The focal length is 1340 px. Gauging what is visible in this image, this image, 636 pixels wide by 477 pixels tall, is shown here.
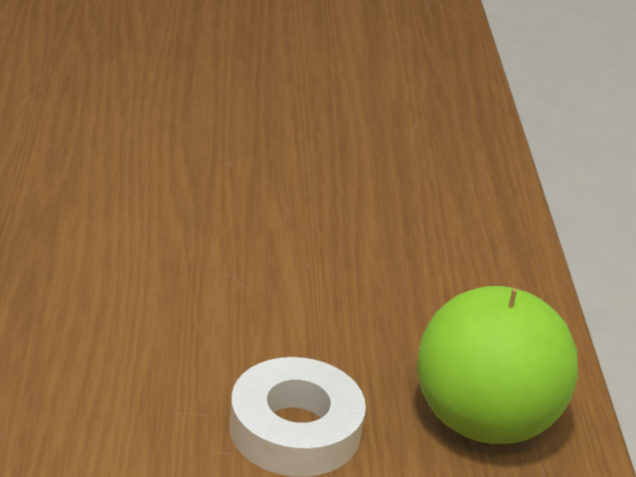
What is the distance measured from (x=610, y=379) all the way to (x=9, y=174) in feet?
3.590

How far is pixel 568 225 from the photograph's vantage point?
80.08 inches

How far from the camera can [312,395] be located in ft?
2.230

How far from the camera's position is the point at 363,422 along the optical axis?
2.174 ft

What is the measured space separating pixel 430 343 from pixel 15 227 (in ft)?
0.905

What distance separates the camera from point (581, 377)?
73.1 cm

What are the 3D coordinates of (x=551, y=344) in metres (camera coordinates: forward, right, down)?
(0.643, 0.113, 0.051)

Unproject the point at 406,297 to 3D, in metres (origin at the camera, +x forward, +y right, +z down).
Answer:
(0.774, 0.052, 0.034)

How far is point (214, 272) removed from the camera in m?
0.775

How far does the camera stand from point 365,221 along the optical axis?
32.88 inches

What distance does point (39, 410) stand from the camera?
2.186 ft

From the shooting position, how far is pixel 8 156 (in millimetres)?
853

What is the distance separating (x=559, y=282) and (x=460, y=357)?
0.182 m

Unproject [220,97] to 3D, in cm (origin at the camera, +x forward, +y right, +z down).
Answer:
(94.4, -6.9, -9.9)

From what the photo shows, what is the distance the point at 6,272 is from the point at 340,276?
0.190m

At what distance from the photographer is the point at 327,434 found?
645 millimetres

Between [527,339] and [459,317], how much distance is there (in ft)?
0.115

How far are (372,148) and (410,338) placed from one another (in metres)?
0.203
